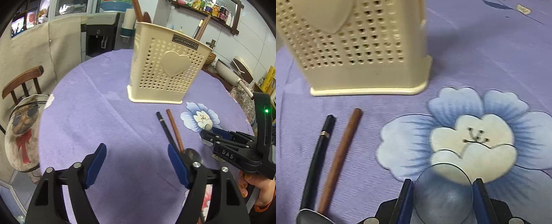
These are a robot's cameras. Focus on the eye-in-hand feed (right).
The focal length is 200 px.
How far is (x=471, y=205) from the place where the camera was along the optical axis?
11.2 centimetres

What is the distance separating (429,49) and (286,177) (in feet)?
0.661

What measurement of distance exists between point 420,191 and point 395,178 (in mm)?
21

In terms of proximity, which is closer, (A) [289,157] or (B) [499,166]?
(B) [499,166]

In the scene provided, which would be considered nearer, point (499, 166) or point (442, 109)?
point (499, 166)

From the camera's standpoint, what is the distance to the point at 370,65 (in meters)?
0.171

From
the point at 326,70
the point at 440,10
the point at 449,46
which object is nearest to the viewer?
the point at 326,70

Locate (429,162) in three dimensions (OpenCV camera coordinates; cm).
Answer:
(1.0, 3.5, 13.8)

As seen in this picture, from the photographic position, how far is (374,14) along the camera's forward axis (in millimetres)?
131

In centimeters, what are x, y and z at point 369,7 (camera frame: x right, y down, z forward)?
(-3.3, -7.3, 12.7)

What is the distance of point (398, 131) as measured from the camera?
0.160 m

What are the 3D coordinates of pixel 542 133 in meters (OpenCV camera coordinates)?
(0.100, 0.015, 0.137)

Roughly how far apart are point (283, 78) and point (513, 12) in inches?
15.11

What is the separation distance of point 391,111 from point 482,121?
76mm

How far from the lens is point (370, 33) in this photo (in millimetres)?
145

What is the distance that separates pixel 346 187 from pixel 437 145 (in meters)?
0.074

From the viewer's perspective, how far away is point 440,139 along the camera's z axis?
149 mm

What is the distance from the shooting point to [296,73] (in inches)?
9.94

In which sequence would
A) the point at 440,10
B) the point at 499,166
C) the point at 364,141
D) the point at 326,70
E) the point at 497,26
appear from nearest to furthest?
the point at 499,166, the point at 364,141, the point at 326,70, the point at 497,26, the point at 440,10

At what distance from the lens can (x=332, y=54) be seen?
16.5cm

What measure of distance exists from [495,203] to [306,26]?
0.606ft

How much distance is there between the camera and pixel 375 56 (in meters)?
0.162

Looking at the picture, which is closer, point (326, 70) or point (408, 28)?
point (408, 28)
